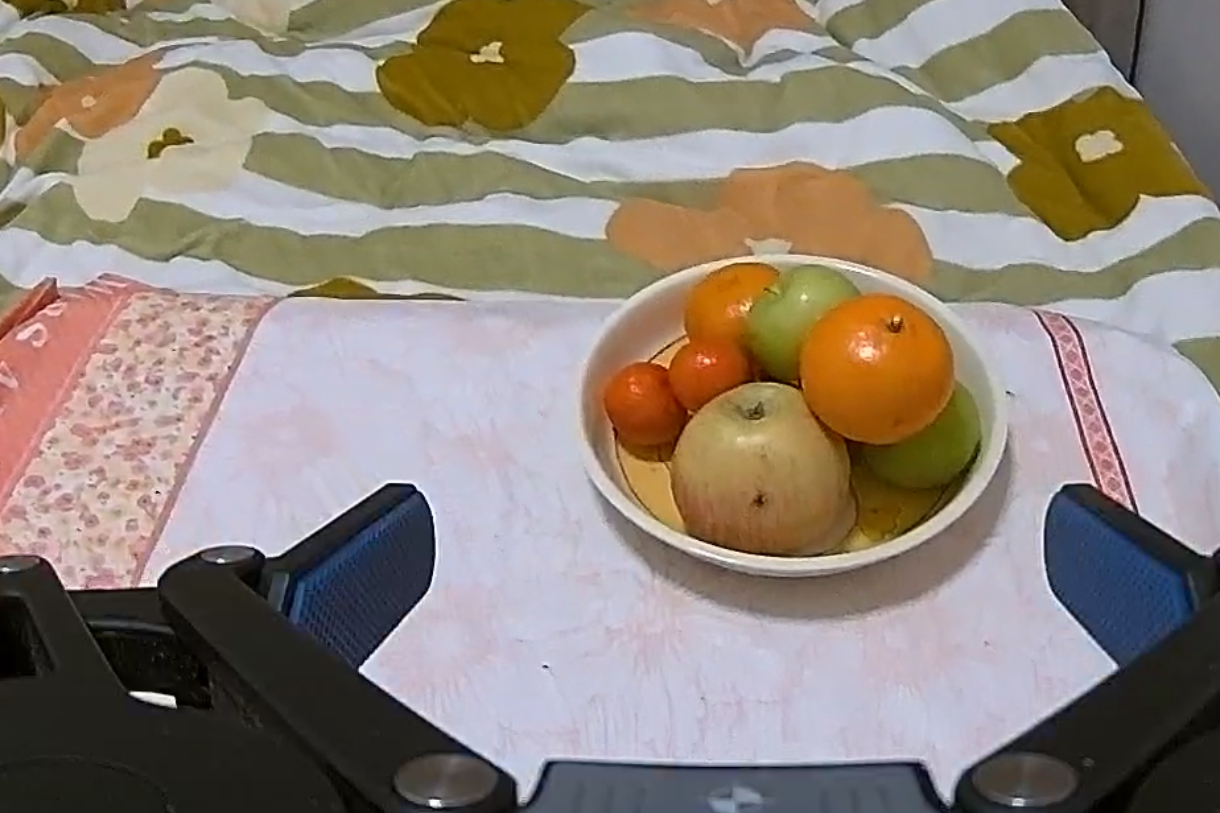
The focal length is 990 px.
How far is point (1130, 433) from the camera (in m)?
0.468
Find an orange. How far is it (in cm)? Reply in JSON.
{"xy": [874, 363], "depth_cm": 37.8}
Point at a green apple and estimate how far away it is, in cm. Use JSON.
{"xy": [794, 304], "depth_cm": 42.8}
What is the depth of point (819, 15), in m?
1.301
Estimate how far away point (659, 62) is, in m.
1.046
